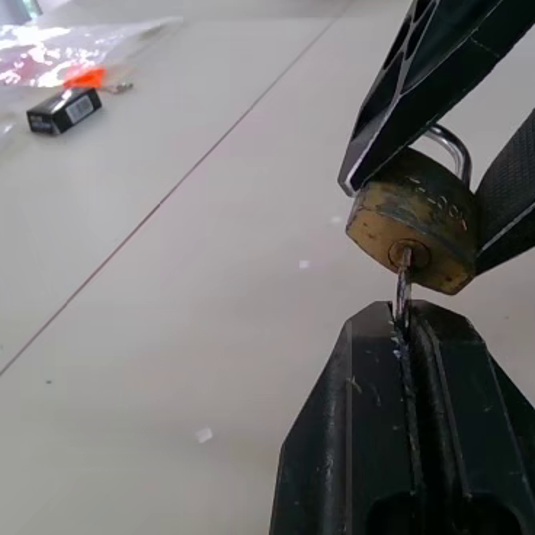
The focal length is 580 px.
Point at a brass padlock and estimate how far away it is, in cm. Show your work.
Location: (415, 204)
Edges: (384, 168), (474, 259)
Size in pixels = sqrt((474 - 384)^2 + (259 - 168)^2) = 128 px
Real size: about 2.3 cm
Distance from the camera = focal length * real size / size in pixels = 580 * 2.3 / 128 = 10.4 cm
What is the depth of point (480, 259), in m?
0.107
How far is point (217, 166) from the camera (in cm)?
32.1
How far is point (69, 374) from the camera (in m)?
0.211
